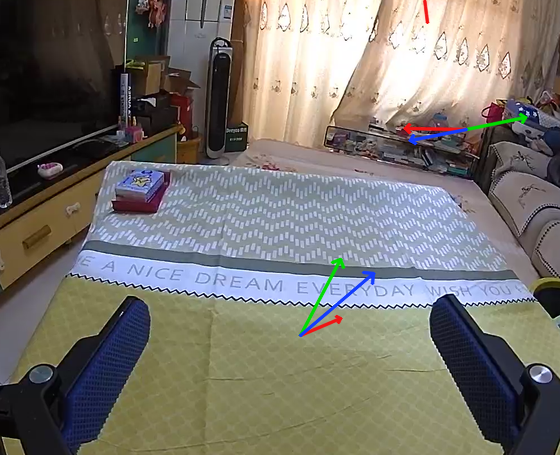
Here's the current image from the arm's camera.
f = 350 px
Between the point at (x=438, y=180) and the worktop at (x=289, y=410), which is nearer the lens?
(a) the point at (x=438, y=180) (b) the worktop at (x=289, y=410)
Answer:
(b) the worktop at (x=289, y=410)
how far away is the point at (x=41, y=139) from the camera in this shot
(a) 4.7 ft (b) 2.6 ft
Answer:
(a) 4.7 ft
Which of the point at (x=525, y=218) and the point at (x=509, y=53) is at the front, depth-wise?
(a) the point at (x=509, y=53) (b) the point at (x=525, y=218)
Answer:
(b) the point at (x=525, y=218)
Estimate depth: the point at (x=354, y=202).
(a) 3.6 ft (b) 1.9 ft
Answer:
(b) 1.9 ft
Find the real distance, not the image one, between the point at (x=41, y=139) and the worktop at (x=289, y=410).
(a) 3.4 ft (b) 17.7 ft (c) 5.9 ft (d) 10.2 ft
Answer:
(c) 5.9 ft
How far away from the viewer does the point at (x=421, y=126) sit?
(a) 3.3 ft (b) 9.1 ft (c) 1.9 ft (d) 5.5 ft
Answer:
(b) 9.1 ft
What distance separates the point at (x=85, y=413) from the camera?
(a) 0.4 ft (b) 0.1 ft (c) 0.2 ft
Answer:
(c) 0.2 ft
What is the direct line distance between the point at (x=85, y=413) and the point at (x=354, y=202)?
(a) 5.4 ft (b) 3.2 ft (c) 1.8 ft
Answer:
(c) 1.8 ft
